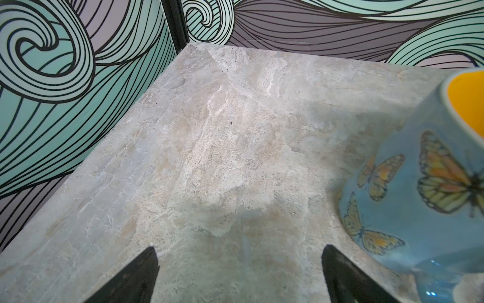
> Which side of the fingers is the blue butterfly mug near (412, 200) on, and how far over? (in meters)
Roughly 0.096 m right for the blue butterfly mug near (412, 200).
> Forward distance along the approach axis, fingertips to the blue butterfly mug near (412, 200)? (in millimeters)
11 mm from the fingertips.
